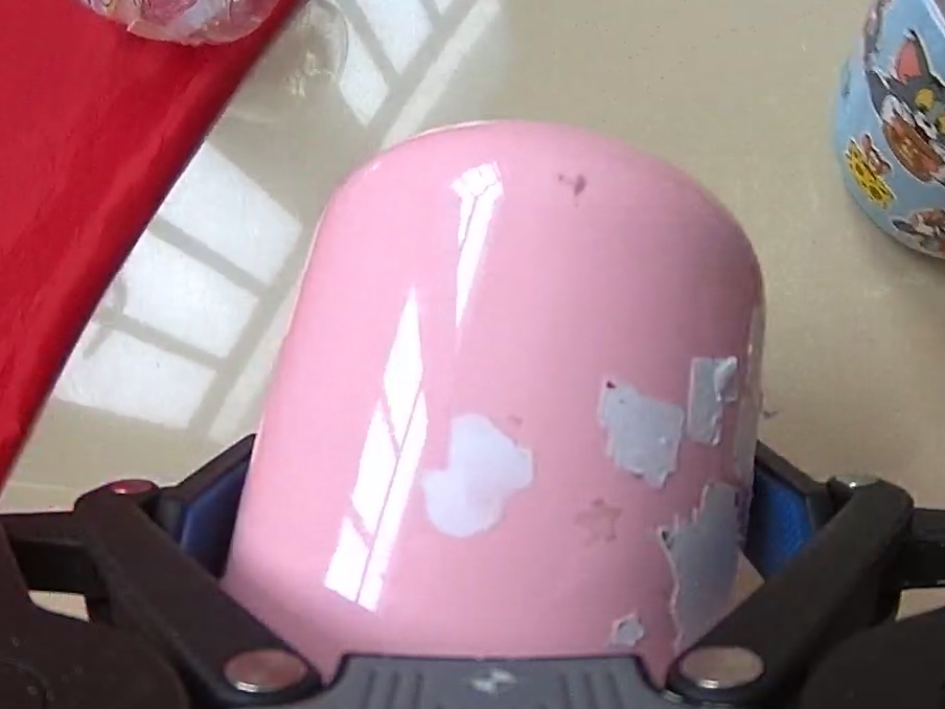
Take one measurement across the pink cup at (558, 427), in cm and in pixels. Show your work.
Actual span ≈ 6.4 cm
Edge pixels: (278, 363), (751, 472)
Span in the image = √((751 − 278)² + (472 − 363)²) = 485 px
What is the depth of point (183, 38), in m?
0.254
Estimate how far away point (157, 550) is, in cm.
7.7
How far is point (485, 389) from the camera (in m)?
0.083
